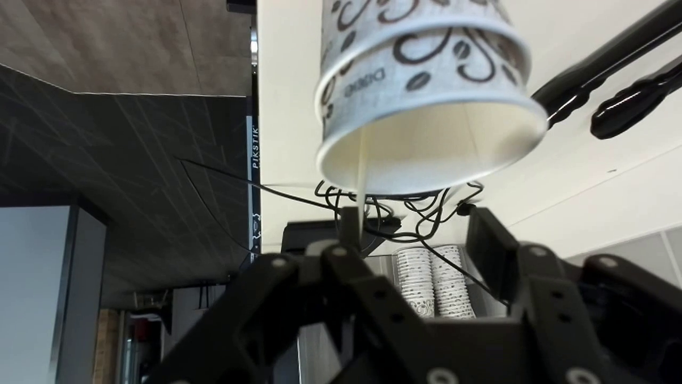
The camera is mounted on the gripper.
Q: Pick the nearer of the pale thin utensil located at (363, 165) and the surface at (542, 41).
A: the pale thin utensil located at (363, 165)
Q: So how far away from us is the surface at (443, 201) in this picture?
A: approx. 0.697 metres
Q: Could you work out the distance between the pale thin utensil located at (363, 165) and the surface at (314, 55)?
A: approx. 0.146 metres
